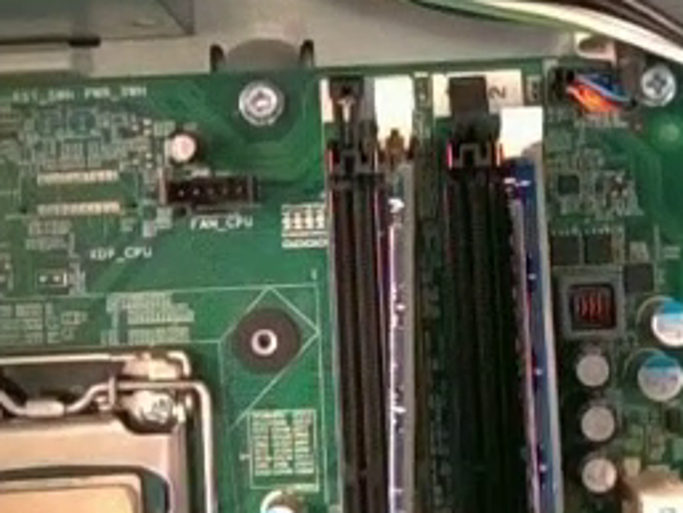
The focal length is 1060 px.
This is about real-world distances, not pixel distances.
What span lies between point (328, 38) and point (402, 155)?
0.037m

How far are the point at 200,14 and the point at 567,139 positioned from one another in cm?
7.4

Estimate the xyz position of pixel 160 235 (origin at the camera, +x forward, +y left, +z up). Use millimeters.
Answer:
(194, 33, 4)

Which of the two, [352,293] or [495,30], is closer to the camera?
[352,293]

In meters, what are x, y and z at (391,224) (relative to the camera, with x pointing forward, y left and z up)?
(0.180, -0.009, 0.006)

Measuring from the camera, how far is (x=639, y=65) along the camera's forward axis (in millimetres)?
189

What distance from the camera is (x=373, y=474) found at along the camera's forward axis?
18.8 cm

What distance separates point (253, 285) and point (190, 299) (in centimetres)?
1.2

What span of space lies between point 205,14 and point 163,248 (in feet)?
0.153

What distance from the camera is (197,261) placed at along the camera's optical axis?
0.194 meters

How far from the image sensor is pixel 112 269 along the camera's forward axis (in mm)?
194

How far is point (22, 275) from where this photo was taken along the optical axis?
194 mm

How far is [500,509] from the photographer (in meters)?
0.179

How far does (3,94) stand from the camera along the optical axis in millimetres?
193

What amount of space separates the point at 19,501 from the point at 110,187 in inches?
2.27

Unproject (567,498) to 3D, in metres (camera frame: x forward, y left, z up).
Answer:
(0.188, -0.040, -0.042)

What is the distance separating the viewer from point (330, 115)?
0.190 meters

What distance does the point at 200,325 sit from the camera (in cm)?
19.4

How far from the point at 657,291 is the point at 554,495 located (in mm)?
48
